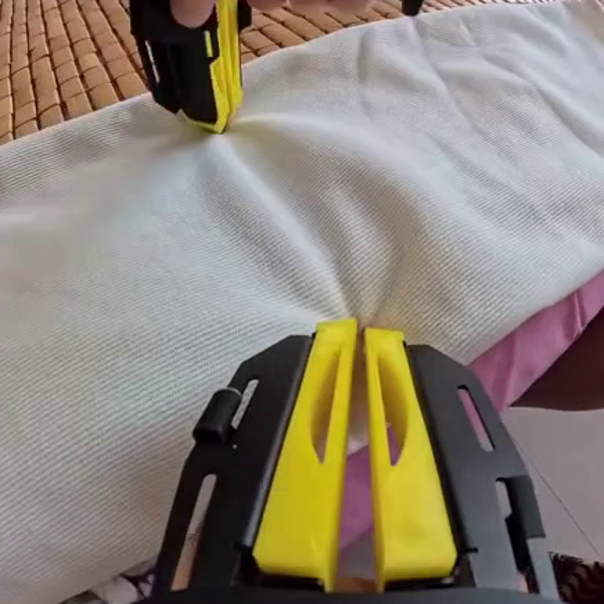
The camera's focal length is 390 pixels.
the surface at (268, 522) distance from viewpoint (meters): 0.07
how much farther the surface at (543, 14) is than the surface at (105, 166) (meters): 0.11
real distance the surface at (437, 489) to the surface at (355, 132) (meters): 0.21
